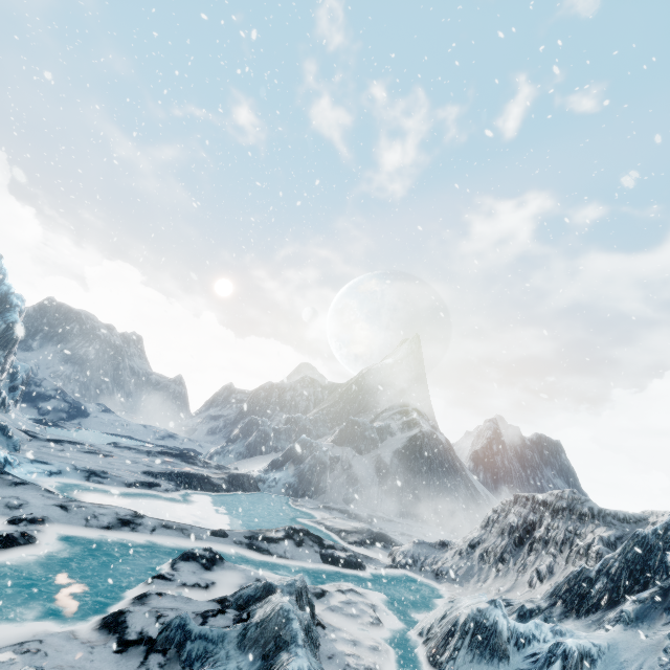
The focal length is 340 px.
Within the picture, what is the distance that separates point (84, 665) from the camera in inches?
202

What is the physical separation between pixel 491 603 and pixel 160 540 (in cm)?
1065

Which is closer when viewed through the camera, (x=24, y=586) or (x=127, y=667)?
(x=127, y=667)

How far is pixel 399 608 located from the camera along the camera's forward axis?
1134 cm

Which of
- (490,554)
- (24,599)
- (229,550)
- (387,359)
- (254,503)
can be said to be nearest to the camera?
(24,599)

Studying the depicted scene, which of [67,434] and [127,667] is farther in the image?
[67,434]

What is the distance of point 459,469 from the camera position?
41.8 m

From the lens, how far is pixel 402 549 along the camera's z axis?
56.2ft

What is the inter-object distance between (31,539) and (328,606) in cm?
825

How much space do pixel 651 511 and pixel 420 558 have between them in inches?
406

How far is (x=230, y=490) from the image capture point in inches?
1042

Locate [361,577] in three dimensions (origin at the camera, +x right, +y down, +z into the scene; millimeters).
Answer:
(1084, 9840, 13602)

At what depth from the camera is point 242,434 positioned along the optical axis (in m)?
49.0

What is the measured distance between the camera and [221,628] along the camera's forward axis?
6.16 m

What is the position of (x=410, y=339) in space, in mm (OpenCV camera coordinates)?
(16992, 1055, 75000)

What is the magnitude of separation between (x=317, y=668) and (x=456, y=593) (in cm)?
1150

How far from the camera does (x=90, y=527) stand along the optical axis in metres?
11.1

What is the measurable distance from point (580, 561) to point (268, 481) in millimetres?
26211

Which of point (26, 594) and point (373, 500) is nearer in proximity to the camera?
point (26, 594)

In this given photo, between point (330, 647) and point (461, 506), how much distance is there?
34.3m

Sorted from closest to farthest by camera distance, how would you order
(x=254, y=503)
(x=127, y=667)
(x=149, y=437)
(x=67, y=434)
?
(x=127, y=667) < (x=254, y=503) < (x=67, y=434) < (x=149, y=437)

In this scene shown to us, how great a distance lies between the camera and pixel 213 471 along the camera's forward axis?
3222 centimetres

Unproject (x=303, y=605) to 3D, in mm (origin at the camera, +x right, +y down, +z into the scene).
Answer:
(-723, 6128, 7586)
